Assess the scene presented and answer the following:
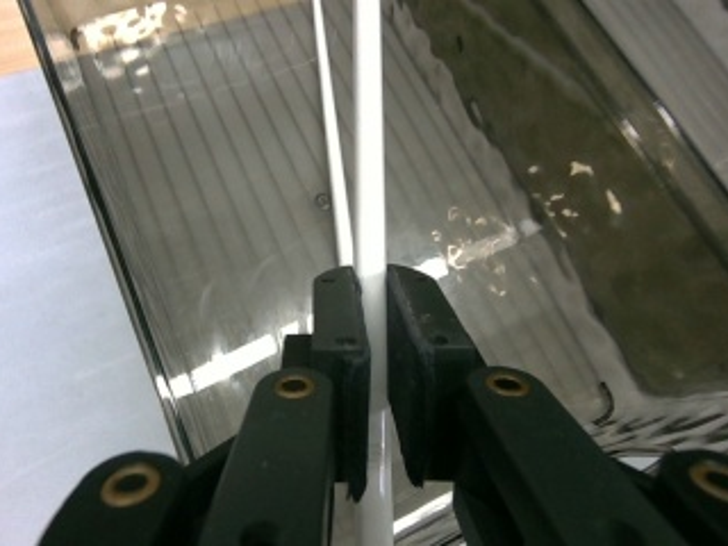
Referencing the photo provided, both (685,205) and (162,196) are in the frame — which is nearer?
(685,205)

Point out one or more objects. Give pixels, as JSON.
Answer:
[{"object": "white stick", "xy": [367, 171]}]

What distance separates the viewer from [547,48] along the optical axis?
176mm

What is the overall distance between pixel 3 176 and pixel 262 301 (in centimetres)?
11.8

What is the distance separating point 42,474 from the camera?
0.157m

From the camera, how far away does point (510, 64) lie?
0.196m

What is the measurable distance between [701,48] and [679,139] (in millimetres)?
176

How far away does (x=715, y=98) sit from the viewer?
10.72 inches

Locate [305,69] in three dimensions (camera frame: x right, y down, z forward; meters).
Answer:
(-0.028, -0.096, 0.231)

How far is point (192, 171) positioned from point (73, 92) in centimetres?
6.5

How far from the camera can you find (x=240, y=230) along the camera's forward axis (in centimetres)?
19.8

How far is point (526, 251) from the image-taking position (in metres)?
0.219

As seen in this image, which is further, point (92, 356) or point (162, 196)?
point (162, 196)

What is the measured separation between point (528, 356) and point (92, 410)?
0.549 ft

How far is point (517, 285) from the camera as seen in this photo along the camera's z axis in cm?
21.3

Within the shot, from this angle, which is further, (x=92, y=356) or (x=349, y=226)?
(x=349, y=226)

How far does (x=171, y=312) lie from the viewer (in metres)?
0.182

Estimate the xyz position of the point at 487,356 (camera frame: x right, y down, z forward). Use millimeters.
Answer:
(49, 33, 200)
